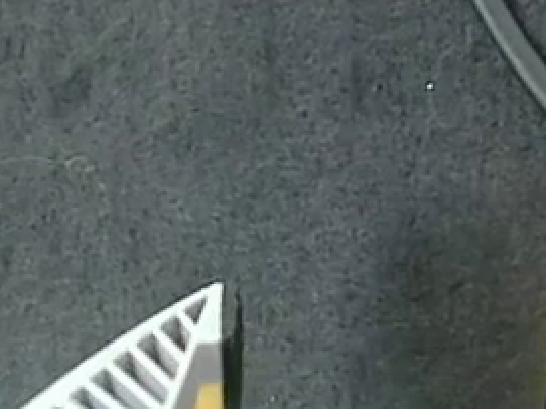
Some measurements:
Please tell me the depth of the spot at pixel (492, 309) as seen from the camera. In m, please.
About 0.15 meters
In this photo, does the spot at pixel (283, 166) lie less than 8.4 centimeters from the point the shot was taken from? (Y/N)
N
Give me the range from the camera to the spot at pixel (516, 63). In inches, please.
About 6 inches
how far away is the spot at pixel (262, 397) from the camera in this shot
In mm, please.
About 157 millimeters
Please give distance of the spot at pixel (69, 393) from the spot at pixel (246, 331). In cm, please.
About 6 centimeters
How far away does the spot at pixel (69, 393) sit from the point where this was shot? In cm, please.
About 10 centimeters
